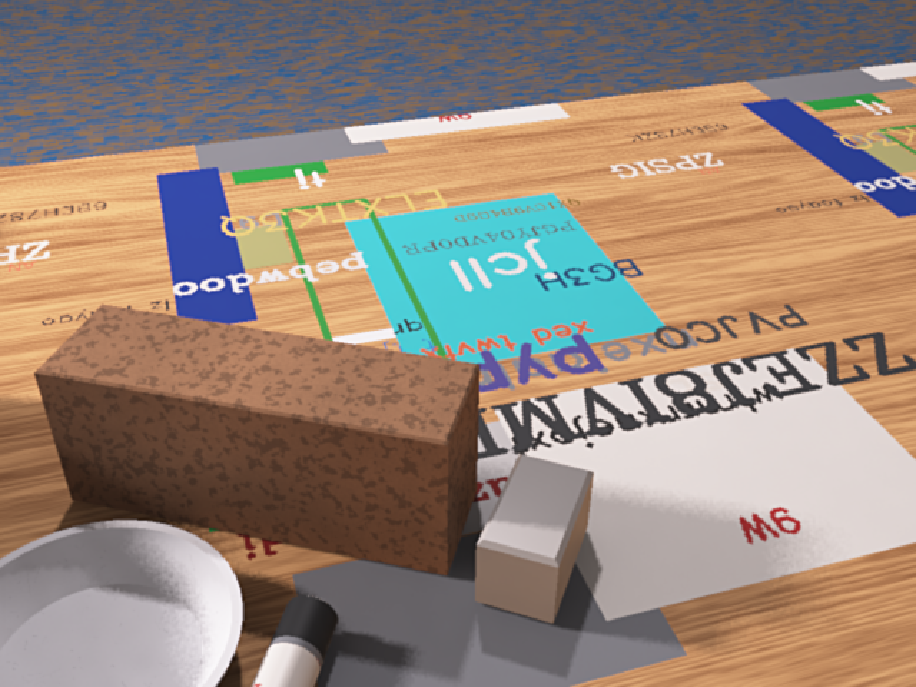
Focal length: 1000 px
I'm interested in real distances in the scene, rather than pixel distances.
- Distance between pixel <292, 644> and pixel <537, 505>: 0.074 meters
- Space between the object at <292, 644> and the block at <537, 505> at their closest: 0.038 meters
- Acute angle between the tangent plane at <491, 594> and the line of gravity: 0 deg
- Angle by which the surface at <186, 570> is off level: 52 deg
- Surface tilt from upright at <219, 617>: 38 deg
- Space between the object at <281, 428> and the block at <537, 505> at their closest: 0.011 meters
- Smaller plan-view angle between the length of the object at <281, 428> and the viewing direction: 76 deg
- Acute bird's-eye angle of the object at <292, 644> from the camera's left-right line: 78 deg
